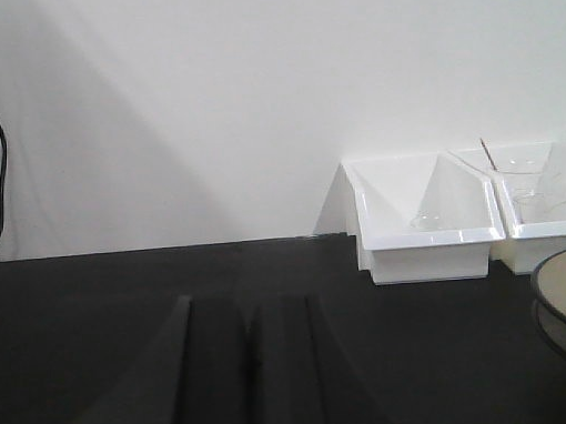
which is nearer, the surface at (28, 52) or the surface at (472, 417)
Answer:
The surface at (472, 417).
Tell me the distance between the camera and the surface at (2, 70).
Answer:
804 mm.
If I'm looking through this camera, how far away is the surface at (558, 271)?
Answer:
494 mm.
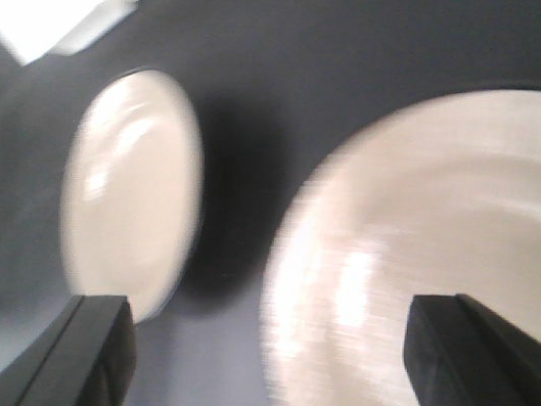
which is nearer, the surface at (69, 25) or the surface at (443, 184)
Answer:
The surface at (443, 184).
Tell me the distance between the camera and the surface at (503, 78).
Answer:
257 mm.
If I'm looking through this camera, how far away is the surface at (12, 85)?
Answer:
799 mm.
